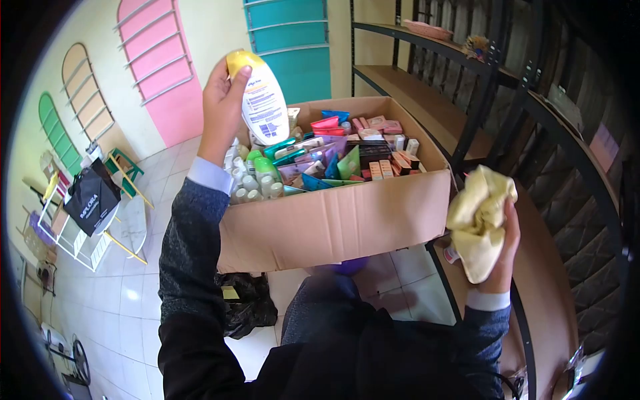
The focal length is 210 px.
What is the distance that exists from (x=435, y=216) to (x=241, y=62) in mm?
450

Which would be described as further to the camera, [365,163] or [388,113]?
[388,113]

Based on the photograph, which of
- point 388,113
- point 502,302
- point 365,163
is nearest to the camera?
point 502,302

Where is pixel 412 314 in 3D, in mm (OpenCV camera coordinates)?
(387, 455, 726)

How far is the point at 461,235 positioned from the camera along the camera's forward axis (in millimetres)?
235

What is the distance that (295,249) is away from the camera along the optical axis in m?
0.393

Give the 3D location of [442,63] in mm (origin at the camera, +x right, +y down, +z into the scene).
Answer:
(885, -1055, 1025)

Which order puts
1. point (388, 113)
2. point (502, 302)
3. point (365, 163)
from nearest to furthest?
point (502, 302)
point (365, 163)
point (388, 113)

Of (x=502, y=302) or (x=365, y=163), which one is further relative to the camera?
(x=365, y=163)

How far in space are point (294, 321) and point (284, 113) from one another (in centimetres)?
52.6

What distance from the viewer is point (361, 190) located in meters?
0.359

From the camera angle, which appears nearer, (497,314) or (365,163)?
(497,314)

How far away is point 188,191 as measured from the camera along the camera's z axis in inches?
8.71

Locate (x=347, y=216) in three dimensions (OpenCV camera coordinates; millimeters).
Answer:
(49, 16, 375)

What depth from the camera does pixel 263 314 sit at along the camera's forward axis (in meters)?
0.794

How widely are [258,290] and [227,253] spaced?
1.811 feet

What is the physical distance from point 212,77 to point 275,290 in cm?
86.8

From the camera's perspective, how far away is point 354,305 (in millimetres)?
604

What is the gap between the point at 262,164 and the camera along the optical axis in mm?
457

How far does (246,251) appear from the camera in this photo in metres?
0.389

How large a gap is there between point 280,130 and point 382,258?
804mm

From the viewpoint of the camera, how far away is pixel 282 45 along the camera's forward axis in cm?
122.2

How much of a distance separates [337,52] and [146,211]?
74.22 inches
